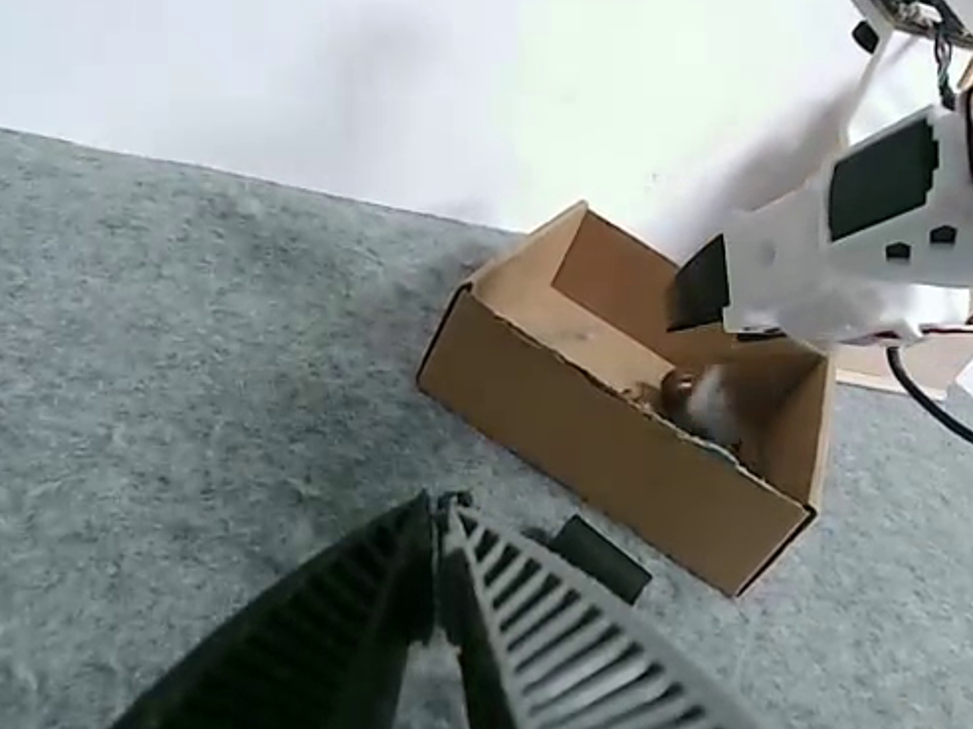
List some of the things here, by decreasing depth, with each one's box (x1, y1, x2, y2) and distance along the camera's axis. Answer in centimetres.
1. brown round object: [660, 368, 698, 418]; 41.8 cm
2. cardboard box: [418, 204, 834, 596]; 33.5 cm

